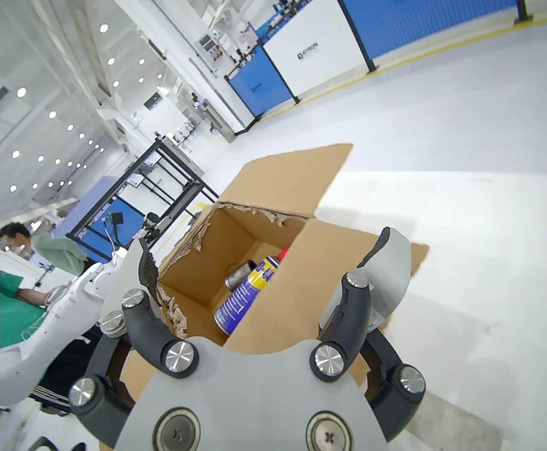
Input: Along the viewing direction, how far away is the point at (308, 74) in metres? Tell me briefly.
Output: It's about 2.99 m away.
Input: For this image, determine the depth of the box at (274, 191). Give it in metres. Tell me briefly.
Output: 0.33 m or so.
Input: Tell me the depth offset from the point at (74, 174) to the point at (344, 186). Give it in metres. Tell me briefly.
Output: I'd say -4.60 m.
